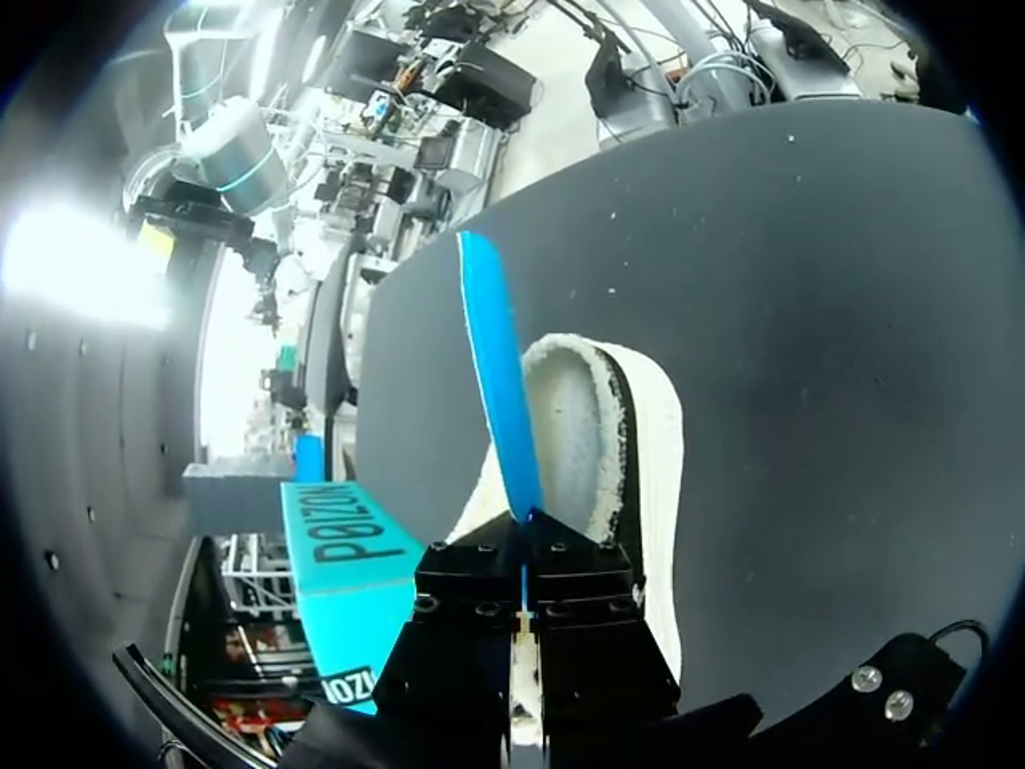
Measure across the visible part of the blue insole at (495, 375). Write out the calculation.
Physical size ≈ 1.5 cm
Edge pixels: (477, 379), (523, 371)
Apparent size = √((523 − 477)² + (379 − 371)²) = 47 px
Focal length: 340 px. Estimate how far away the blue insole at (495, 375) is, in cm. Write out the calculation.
Depth = focal length × physical size / apparent size = 340 × 1.5 / 47 = 10.9 cm
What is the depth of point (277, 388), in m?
4.17
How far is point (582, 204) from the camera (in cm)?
20.9
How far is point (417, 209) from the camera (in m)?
1.93
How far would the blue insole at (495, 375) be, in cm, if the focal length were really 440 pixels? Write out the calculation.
Depth = focal length × physical size / apparent size = 440 × 1.5 / 47 = 14.0 cm
